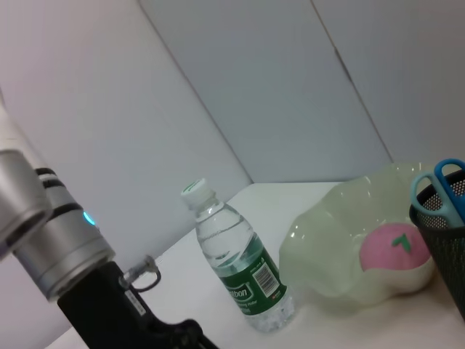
To set a cup down right next to the fruit plate located at [326, 248], which side of the image should it go on, left or right?
(1) left
(2) right
Answer: (2) right
If this photo were flipped top to bottom, which half would the part of the fruit plate located at [326, 248] appear in, right or left?
(1) right
(2) left
Answer: (1) right
